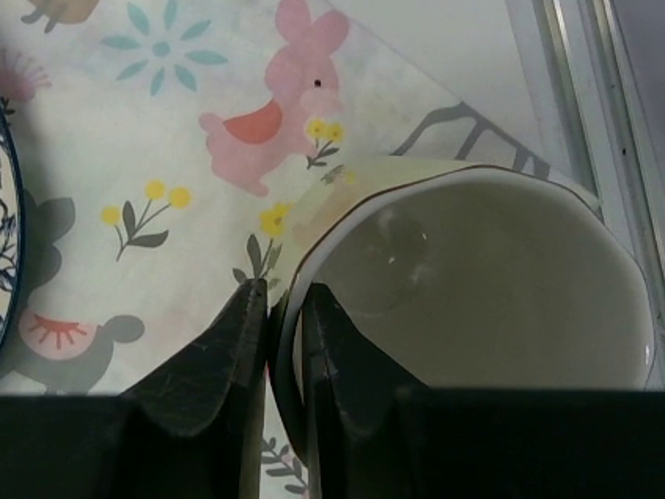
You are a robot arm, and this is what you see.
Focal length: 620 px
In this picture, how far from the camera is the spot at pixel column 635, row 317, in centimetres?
Looks like 15 centimetres.

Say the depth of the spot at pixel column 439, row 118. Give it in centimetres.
I'd estimate 24 centimetres.

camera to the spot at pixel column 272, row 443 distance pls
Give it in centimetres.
The depth is 25 centimetres.

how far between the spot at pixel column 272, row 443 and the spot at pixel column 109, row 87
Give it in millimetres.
Looks like 149 millimetres.

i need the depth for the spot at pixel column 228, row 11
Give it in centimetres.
Its depth is about 22 centimetres.

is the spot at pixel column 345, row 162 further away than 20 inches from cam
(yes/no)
No.

